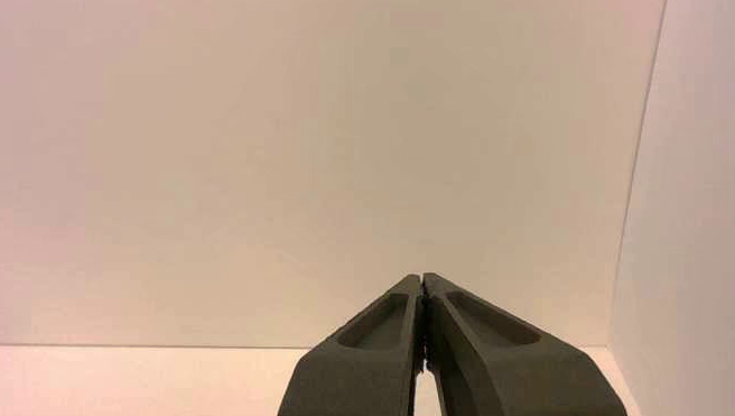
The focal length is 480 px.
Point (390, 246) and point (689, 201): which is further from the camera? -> point (390, 246)
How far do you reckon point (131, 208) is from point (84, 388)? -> 230 mm
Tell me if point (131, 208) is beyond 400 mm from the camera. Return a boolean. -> true
